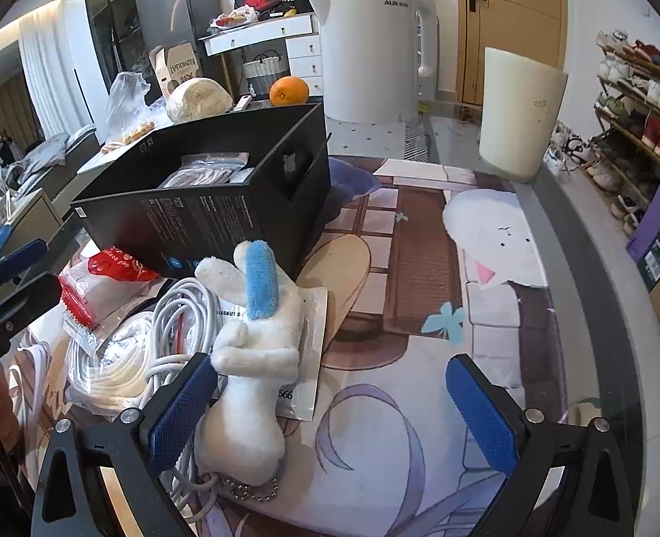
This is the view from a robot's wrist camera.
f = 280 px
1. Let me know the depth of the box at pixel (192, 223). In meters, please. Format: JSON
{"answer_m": 0.127}
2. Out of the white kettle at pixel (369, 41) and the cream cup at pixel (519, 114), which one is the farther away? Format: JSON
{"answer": "white kettle"}
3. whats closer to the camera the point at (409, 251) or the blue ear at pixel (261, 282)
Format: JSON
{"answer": "blue ear at pixel (261, 282)"}
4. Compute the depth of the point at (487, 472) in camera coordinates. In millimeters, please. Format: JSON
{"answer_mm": 83}
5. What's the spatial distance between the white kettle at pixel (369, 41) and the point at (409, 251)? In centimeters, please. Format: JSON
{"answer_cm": 28.3}
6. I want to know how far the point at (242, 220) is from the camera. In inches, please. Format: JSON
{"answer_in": 4.6}
